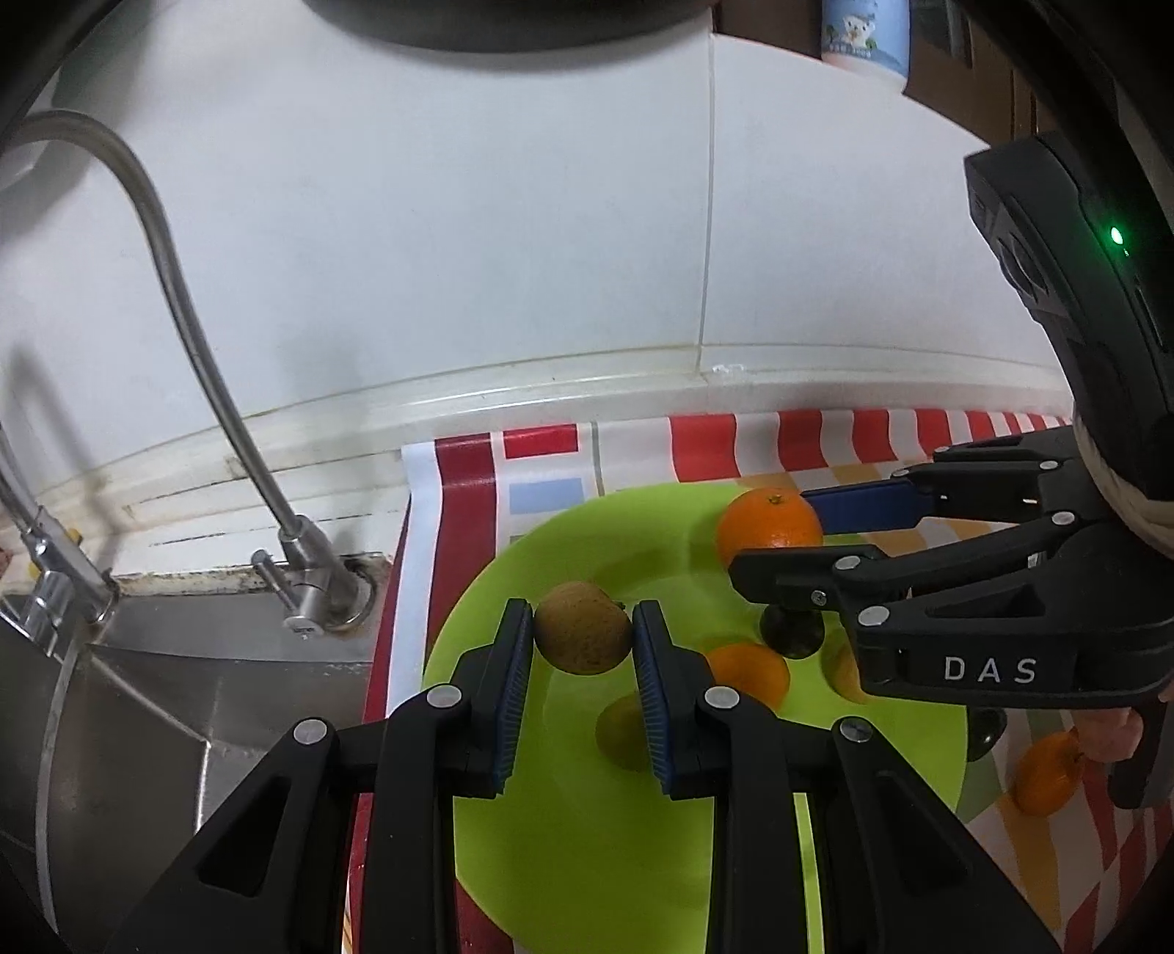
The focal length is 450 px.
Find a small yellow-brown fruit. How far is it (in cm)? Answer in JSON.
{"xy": [580, 630], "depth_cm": 11.1}
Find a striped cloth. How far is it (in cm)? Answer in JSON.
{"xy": [552, 472], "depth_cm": 25.6}
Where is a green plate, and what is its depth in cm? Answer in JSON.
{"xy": [580, 859], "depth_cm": 11.2}
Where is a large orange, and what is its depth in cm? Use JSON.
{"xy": [768, 518], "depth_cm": 14.3}
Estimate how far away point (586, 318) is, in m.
0.228
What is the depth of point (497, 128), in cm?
15.1
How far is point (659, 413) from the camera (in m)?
0.256
